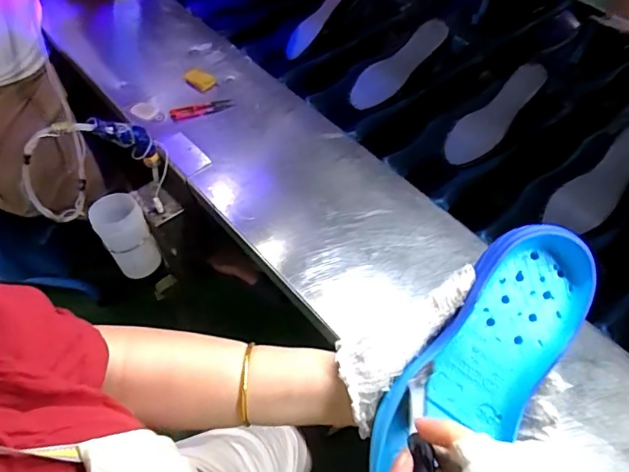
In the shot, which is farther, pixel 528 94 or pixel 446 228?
pixel 528 94

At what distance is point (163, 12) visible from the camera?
3.317ft

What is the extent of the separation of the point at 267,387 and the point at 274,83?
2.105ft

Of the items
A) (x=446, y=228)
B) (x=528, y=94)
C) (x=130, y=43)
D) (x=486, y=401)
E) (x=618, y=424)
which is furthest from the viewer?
(x=130, y=43)

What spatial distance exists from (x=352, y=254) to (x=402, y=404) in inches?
13.22

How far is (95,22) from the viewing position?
0.976 meters

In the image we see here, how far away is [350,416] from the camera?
34.9 centimetres

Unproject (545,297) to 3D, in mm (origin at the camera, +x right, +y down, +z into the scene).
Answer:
(165, 44, 357)

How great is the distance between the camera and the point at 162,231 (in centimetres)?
79.9

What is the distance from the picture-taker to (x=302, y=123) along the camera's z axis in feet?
2.662

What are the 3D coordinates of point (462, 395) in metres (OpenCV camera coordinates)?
(0.102, 0.110, 0.345)

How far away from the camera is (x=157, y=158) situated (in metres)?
0.771

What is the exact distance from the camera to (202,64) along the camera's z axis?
90.0 centimetres

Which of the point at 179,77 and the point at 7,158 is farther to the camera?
the point at 7,158

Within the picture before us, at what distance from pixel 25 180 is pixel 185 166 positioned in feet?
0.708

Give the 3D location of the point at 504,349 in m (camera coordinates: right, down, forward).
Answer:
(0.132, 0.079, 0.349)

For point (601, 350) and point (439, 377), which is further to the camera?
point (601, 350)

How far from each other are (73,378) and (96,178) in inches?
32.90

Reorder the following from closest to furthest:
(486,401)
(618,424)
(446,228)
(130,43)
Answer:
(486,401) < (618,424) < (446,228) < (130,43)

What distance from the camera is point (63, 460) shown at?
22.9 cm

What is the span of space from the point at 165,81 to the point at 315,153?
0.327 metres

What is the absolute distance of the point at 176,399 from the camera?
36.2cm

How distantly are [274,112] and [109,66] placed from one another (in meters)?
0.353
